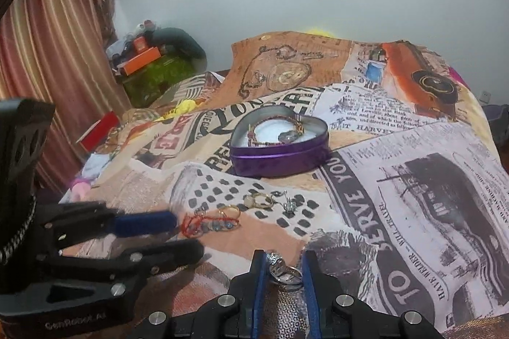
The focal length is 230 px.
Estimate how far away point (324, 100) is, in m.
0.306
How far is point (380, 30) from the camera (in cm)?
96.0
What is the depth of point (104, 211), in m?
0.132
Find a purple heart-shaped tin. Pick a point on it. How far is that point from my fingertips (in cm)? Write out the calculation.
Where the fingertips would meet: pixel (282, 264), depth ~ 12.9 cm
Purple heart-shaped tin: pixel (278, 160), depth ~ 20.4 cm
Ahead = object depth - fingertip depth = 20.4 - 12.9 = 7.5 cm
Right of the fingertips ~ -0.2 cm
Down from the fingertips ~ -7.5 cm
Distance = sqrt(ahead**2 + right**2 + down**2) = sqrt(7.5**2 + (-0.2)**2 + (-7.5)**2) = 10.6 cm
